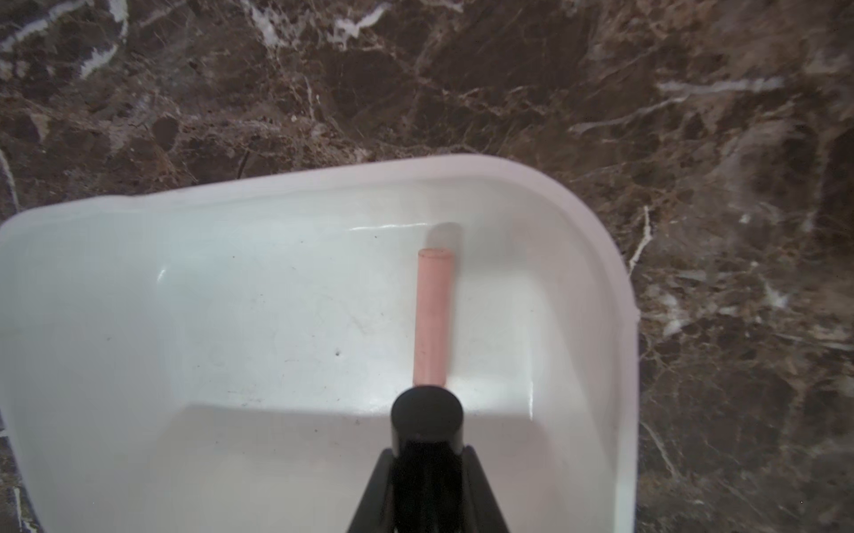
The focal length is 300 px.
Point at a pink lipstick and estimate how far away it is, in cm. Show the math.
Position in the image: (432, 318)
Edges: (415, 315), (450, 317)
Apparent span = sqrt((450 - 415)^2 + (317 - 315)^2) = 35 px
Real span ≈ 1.8 cm
Distance = focal length * real span / apparent span = 300 * 1.8 / 35 = 15.4 cm
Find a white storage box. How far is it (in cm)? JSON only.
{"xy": [230, 300], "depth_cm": 17.3}
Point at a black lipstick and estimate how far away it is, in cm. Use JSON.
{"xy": [425, 415], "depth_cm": 7.8}
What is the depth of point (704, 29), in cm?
12.3
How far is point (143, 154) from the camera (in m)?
0.17
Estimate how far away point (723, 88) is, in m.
0.12
